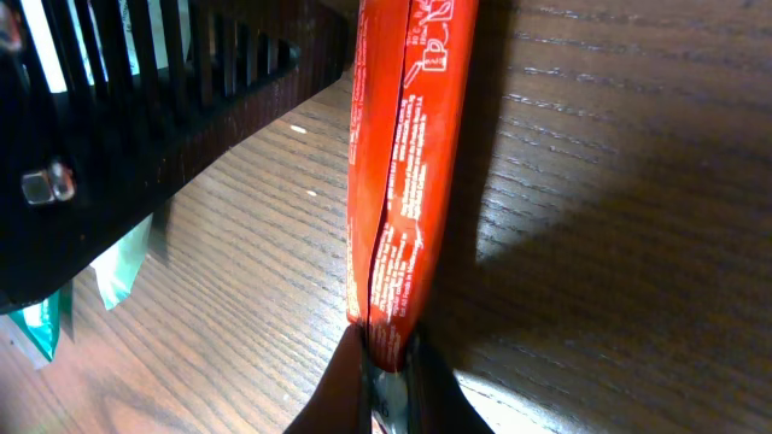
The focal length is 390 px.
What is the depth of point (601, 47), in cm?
7.0
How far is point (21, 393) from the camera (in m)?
0.255
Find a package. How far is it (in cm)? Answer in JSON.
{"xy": [411, 64], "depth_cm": 7.2}
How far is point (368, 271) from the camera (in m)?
0.083
